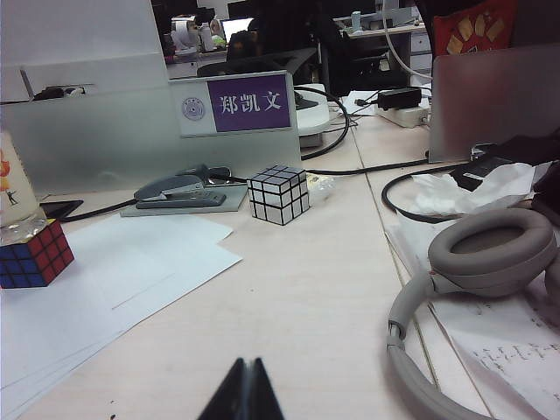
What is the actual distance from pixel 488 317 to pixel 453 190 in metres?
0.206

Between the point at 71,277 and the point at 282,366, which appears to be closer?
the point at 282,366

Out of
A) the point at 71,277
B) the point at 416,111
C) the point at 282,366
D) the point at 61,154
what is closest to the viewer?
the point at 282,366

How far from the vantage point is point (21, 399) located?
30.6 centimetres

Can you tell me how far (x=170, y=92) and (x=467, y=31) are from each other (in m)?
0.470

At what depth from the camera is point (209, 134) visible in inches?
25.18

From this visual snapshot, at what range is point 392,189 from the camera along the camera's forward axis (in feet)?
1.870

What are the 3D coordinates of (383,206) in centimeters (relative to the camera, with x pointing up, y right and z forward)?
(0.2, 13.0, 52.3)

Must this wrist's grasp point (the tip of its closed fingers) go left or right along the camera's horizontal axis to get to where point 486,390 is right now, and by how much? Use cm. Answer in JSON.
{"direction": "right", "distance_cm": 14.3}

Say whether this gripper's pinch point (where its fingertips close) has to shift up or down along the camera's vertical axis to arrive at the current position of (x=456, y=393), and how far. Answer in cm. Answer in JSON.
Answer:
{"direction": "down", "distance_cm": 8.6}

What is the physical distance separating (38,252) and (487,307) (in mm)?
453

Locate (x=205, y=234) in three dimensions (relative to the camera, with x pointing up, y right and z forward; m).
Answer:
(-0.034, -0.103, 0.512)

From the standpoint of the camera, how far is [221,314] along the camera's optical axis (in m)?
0.368

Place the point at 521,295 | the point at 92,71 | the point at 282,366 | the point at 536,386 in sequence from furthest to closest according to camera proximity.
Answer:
the point at 92,71 → the point at 521,295 → the point at 282,366 → the point at 536,386

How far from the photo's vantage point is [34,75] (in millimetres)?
795

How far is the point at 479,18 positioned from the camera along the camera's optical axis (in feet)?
2.012

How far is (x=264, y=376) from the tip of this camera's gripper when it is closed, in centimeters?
21.7

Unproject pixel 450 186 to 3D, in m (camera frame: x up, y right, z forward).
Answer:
(0.027, 0.205, 0.496)

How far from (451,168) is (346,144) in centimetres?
22.6

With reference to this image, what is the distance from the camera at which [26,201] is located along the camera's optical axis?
1.414ft

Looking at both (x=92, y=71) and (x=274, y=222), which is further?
(x=92, y=71)

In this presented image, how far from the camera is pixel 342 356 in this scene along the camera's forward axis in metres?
0.308

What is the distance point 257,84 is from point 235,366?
422mm

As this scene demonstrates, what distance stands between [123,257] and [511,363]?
16.16 inches

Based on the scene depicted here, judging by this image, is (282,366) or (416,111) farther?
(416,111)

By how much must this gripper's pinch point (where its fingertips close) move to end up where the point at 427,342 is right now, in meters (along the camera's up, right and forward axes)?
(-0.067, 0.119, 0.214)

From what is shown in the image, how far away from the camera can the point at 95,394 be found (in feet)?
0.995
